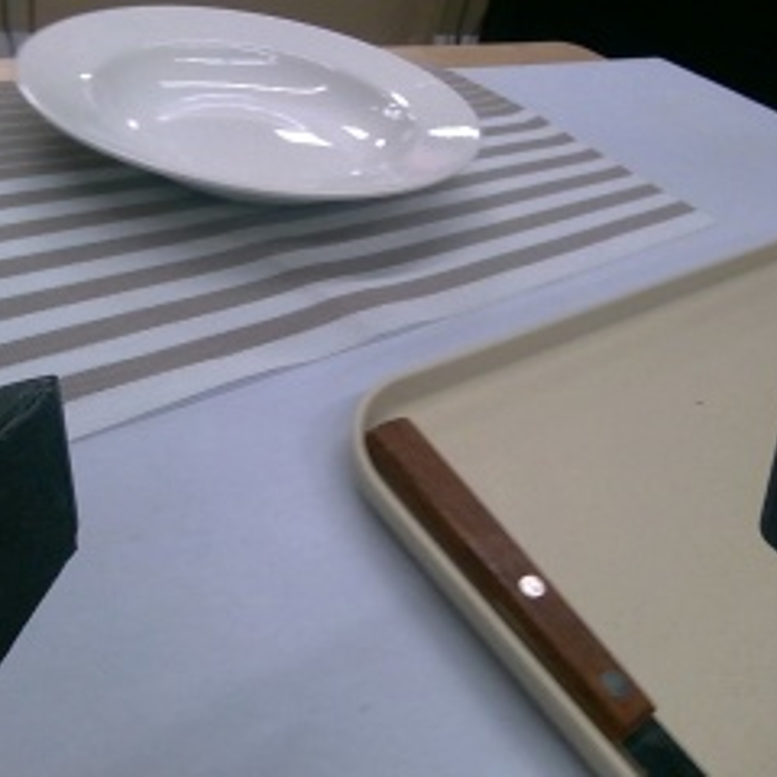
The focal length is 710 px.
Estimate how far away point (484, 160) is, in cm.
40.1
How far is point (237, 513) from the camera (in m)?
0.190
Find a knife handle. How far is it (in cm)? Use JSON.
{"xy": [490, 561], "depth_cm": 17.5}
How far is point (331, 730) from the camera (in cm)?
15.3
